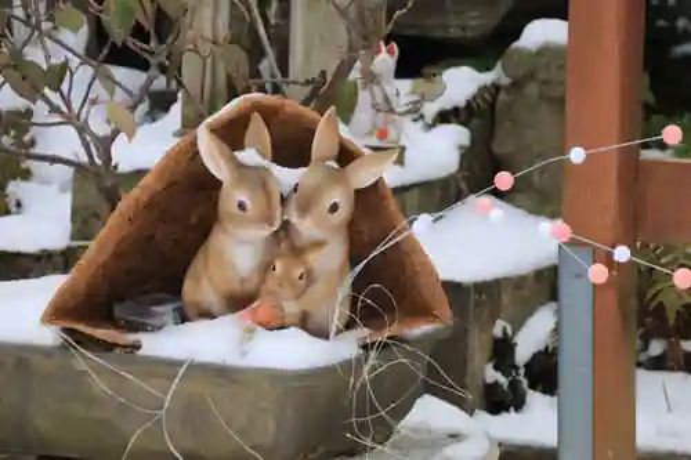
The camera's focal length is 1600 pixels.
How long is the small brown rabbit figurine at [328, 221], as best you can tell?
about 22 centimetres
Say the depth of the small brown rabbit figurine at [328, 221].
about 154 centimetres
